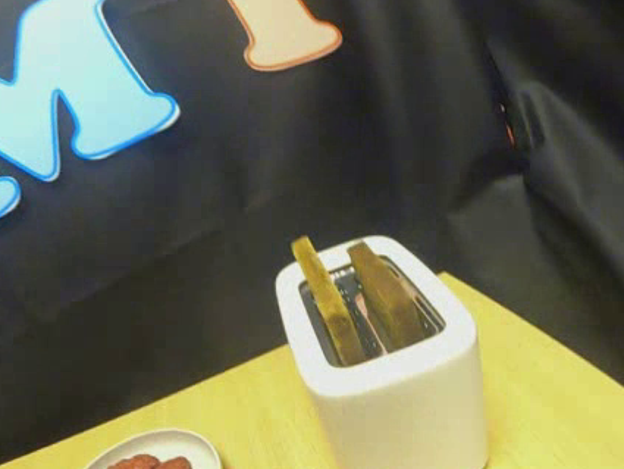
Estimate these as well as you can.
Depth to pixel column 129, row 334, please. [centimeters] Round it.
63 centimeters.
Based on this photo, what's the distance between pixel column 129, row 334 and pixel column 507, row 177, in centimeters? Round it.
69 centimeters.
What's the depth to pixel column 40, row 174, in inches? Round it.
22 inches.
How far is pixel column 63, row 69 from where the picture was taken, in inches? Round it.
22 inches.
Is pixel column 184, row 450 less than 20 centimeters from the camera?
No.
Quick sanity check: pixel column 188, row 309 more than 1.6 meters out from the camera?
No.
